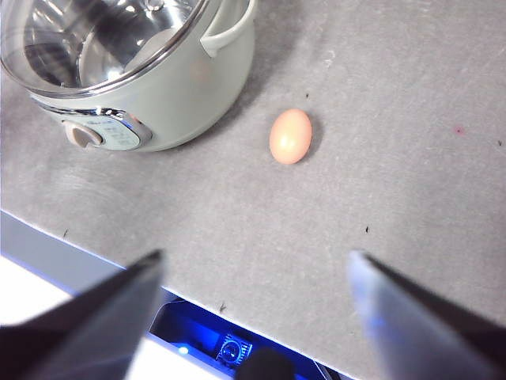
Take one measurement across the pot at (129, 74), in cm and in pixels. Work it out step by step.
Real size ≈ 22.9 cm
Edges: (12, 75), (247, 75)
Size in the image = 247 - 12 = 235 px
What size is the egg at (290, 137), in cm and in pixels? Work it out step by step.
Real size ≈ 5.6 cm
Edges: (286, 163), (295, 109)
Size in the image = √((295 - 286)² + (163 - 109)²) = 55 px
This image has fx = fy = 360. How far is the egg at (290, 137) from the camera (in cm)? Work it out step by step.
Depth = focal length × real size / size in the image = 360 × 5.6 / 55 = 36.7 cm
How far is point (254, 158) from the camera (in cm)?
40.1
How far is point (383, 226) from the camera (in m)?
0.34
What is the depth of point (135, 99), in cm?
31.9
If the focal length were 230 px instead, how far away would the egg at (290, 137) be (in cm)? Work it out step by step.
Depth = focal length × real size / size in the image = 230 × 5.6 / 55 = 23.4 cm
